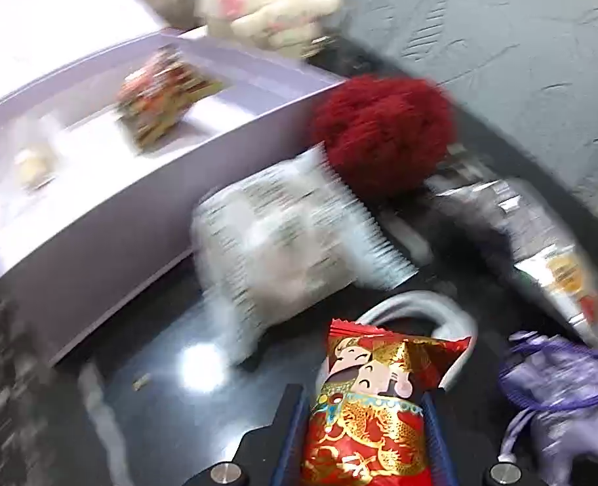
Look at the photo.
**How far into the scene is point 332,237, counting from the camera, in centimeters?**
about 17.5 cm

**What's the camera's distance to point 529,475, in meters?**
about 0.062 m

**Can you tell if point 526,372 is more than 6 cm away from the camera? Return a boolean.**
true

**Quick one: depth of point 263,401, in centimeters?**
about 15.7 cm

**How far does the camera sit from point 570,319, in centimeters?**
about 15.7 cm

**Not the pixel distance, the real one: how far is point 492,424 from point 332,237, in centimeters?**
about 10.9 cm

